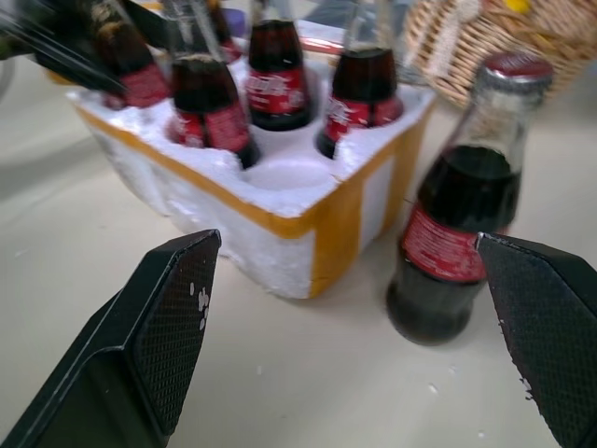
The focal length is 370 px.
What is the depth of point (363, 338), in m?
0.252
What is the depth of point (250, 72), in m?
0.288
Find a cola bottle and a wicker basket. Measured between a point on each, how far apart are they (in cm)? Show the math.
Cola bottle: pixel (467, 196), depth ~ 16.8 cm
Wicker basket: pixel (500, 30), depth ~ 34.7 cm
Gap in the image plane ~ 20.7 cm
Depth gap = 34.7 - 16.8 = 17.9 cm
Distance = sqrt(gap in the image plane**2 + depth gap**2) = sqrt(20.7**2 + 17.9**2) = 27.4 cm
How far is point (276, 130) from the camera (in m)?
0.304
